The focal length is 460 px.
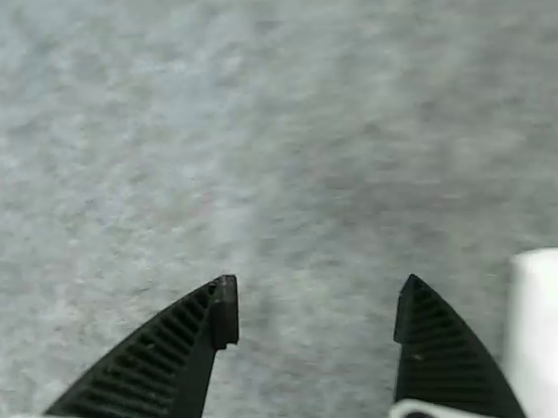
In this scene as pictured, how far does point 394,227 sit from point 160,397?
86mm

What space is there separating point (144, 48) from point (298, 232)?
68 millimetres

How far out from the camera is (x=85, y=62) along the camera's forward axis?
0.120 metres

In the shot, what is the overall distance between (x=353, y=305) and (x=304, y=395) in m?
0.039

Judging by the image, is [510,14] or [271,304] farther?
[271,304]

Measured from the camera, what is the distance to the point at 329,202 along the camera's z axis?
137 mm

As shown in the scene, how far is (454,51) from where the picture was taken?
12.4 centimetres

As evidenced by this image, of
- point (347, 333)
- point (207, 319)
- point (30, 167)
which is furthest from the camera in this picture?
point (347, 333)

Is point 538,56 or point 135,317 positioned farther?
point 135,317

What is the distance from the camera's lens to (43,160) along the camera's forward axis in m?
0.128

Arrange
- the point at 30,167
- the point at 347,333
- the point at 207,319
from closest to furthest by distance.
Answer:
the point at 207,319, the point at 30,167, the point at 347,333

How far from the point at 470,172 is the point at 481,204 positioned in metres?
0.011

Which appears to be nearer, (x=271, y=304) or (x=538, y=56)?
(x=538, y=56)

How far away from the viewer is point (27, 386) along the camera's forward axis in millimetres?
156

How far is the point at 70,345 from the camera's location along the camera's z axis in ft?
0.494

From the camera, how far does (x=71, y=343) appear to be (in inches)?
5.92

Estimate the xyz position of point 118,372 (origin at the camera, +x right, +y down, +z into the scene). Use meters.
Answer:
(-0.031, 0.031, 0.087)

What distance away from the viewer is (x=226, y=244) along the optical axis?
0.140 meters

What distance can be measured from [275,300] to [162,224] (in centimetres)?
4.4

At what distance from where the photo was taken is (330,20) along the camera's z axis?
4.71 inches

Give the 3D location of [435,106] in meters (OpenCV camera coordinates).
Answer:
(0.043, -0.028, 0.129)

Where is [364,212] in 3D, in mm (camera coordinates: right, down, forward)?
(25, 1, 138)

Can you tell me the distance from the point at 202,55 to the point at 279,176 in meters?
0.039
